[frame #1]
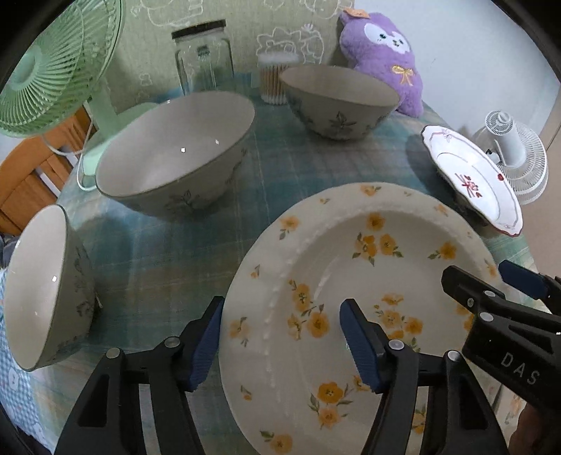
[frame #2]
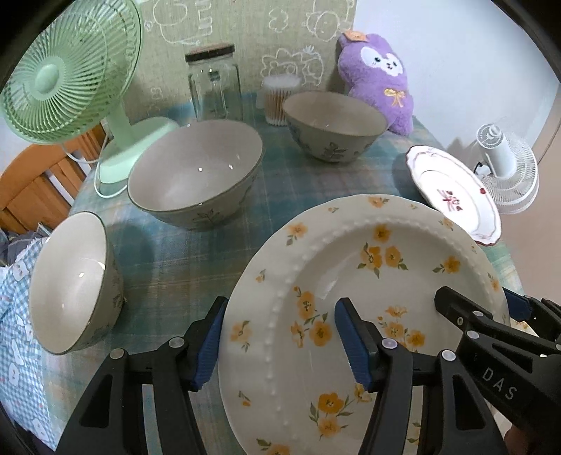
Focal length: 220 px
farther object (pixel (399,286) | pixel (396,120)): pixel (396,120)
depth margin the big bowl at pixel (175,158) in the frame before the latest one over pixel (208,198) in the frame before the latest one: 3.7cm
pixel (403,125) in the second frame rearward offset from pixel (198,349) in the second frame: 22.0cm
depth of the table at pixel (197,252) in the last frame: 19.4cm
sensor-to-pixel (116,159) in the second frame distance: 24.9cm
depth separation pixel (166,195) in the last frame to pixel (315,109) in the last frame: 5.2cm
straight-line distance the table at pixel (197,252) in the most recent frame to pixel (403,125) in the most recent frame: 37.8cm
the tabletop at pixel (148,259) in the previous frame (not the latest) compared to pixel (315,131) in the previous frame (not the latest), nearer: the tabletop at pixel (148,259) in the previous frame (not the latest)
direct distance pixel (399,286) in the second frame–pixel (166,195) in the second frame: 22.2cm
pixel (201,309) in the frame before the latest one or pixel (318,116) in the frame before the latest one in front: pixel (201,309) in the frame before the latest one
